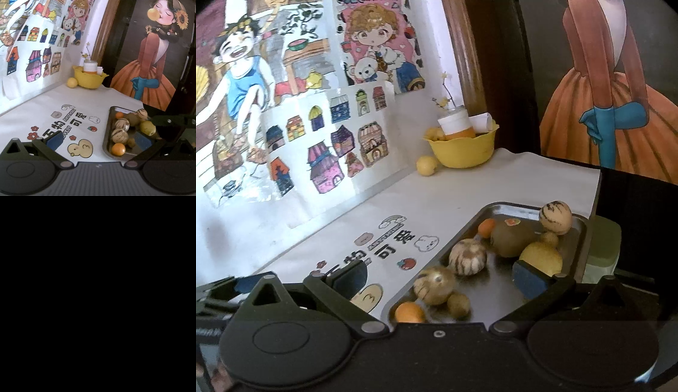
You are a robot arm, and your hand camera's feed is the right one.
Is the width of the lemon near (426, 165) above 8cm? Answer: Nope
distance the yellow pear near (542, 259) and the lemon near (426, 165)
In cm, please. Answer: 42.8cm
